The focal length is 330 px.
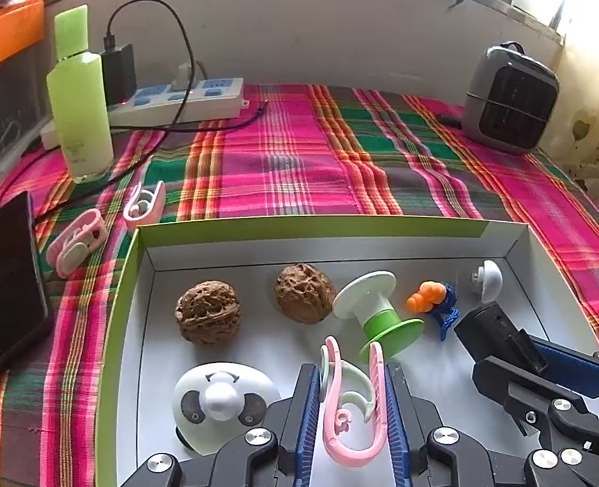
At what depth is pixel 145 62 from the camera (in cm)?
41.7

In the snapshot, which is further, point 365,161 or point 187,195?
point 365,161

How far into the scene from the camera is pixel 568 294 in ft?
0.468

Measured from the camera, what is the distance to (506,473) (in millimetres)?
51

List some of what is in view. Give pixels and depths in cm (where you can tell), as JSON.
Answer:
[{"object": "white panda-faced disc", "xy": [222, 405], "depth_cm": 10.8}, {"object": "white egg-shaped knob", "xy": [489, 277], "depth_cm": 16.1}, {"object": "green bottle", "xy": [79, 99]}, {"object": "green-and-white spool", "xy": [377, 315], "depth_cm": 13.7}, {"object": "orange-and-blue trinket", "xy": [432, 299], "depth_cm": 15.4}, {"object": "pink-and-mint clip", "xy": [353, 408]}]

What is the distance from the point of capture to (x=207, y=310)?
13.2cm

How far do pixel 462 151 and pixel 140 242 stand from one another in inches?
12.97

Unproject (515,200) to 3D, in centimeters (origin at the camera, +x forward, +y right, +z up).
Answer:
(26.8, 20.7, 5.0)

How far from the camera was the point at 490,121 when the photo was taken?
1.061 feet

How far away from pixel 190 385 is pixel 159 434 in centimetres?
3.2

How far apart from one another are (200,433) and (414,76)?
58.4 cm

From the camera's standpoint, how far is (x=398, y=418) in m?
0.078

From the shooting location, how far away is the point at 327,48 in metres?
0.456

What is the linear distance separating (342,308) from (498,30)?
610 millimetres

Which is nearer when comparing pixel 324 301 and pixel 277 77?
pixel 324 301

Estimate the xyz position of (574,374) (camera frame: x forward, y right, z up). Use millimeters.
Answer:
(100, 123, -55)

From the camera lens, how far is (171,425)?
0.119 metres

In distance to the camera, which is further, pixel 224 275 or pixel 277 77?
pixel 277 77
